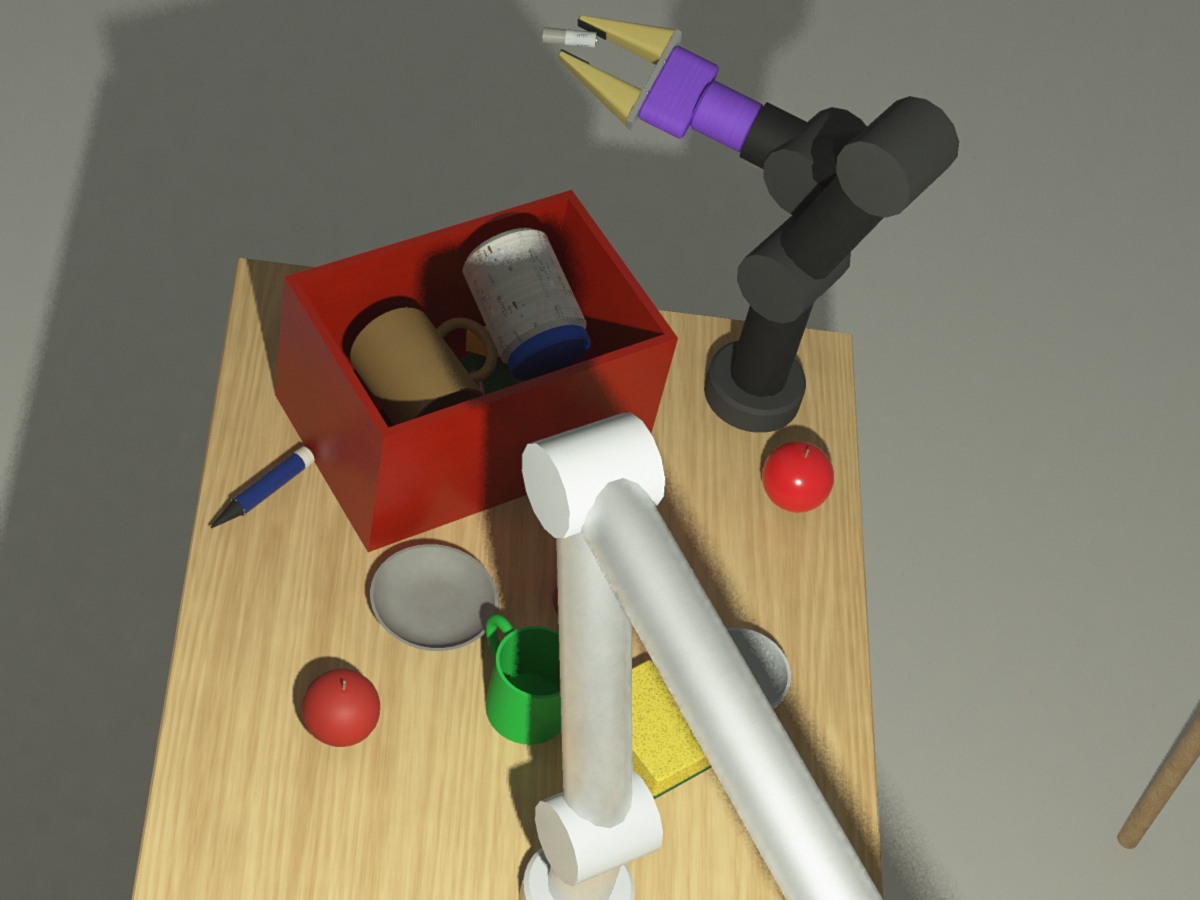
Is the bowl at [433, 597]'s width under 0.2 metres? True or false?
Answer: true
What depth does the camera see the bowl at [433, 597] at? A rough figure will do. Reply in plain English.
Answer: The camera is 2.1 metres from the bowl at [433, 597].
